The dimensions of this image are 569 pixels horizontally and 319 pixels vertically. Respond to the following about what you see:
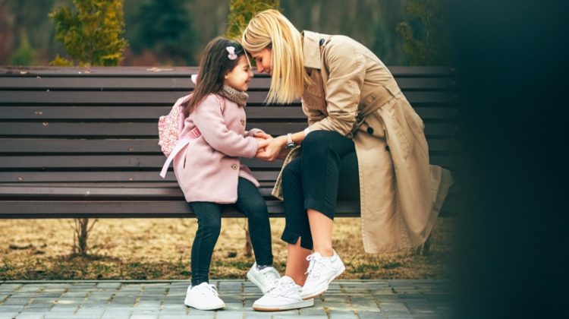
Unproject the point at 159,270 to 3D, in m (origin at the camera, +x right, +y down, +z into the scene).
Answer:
(-0.72, 0.64, 5.05)

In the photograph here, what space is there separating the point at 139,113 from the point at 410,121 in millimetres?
1572

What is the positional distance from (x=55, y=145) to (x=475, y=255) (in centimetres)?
417

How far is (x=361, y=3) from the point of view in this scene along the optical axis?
934 inches

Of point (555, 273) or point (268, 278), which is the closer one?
point (555, 273)

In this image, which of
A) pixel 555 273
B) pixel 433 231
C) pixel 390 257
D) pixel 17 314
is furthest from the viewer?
pixel 390 257

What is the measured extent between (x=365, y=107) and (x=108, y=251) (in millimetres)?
2506

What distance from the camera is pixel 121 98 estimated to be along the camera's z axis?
4719mm

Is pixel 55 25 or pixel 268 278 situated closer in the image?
pixel 268 278

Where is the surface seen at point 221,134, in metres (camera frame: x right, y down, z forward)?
(-0.27, -0.11, 3.79)

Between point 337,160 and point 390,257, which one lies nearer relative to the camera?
point 337,160

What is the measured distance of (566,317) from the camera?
69 centimetres

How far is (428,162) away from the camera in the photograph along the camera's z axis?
379 centimetres

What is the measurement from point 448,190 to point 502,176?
10.2ft

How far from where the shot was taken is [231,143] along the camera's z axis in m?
3.80

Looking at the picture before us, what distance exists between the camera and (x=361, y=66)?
382cm

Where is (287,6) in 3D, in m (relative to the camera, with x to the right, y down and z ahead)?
(0.08, -4.37, 24.92)

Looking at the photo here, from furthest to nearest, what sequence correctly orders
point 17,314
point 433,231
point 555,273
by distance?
point 433,231, point 17,314, point 555,273

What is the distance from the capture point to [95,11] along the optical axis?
18.9ft

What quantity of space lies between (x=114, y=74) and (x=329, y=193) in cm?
175

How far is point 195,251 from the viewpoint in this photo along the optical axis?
3.75 metres

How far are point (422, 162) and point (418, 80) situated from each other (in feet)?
3.40

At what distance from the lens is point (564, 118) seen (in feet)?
2.31
